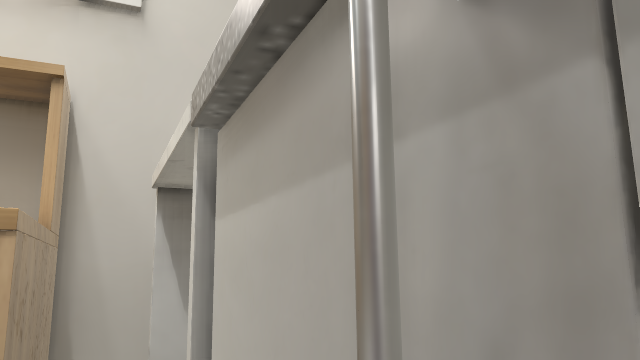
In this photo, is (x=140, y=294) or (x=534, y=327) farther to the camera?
(x=140, y=294)

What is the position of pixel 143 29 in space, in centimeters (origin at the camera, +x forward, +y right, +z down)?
(137.3, -51.2, -43.7)

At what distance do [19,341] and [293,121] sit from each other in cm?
66.5

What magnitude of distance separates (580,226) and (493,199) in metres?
0.03

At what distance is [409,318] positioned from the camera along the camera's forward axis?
17.8 cm

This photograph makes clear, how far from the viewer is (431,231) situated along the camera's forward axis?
0.17 m

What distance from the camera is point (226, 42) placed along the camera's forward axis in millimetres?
372

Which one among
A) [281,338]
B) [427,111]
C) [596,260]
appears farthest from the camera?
[281,338]

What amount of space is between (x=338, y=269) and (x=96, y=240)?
3.814 feet

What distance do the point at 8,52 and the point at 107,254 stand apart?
57.9 cm

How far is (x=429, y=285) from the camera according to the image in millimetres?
169

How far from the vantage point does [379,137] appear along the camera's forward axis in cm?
13.0

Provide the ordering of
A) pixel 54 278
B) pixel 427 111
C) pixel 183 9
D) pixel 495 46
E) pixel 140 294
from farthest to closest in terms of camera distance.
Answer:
pixel 183 9
pixel 140 294
pixel 54 278
pixel 427 111
pixel 495 46

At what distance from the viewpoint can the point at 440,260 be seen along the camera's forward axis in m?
0.16

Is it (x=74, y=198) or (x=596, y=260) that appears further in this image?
(x=74, y=198)

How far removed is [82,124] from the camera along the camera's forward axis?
126.4 cm

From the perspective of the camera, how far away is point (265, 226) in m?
0.35

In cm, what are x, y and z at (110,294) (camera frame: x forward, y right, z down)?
(122.3, -54.1, 29.6)

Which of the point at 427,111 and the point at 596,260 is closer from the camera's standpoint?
the point at 596,260

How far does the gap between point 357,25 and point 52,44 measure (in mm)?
1380

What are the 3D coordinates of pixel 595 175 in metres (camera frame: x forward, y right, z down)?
(0.113, 0.066, -0.001)

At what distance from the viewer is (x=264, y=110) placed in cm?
37.0

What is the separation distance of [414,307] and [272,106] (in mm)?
215
